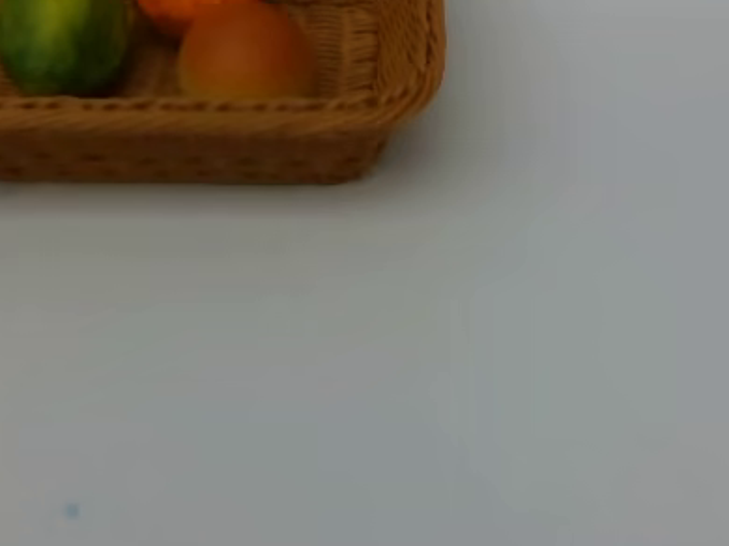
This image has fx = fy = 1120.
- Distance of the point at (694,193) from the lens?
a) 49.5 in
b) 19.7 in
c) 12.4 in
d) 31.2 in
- b
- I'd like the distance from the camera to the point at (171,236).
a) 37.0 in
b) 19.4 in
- b
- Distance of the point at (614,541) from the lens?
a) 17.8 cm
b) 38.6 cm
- b
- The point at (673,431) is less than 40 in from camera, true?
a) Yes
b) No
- a
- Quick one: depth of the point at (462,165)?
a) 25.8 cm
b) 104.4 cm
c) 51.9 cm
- c
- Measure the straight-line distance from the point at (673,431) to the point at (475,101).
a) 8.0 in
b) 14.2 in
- a
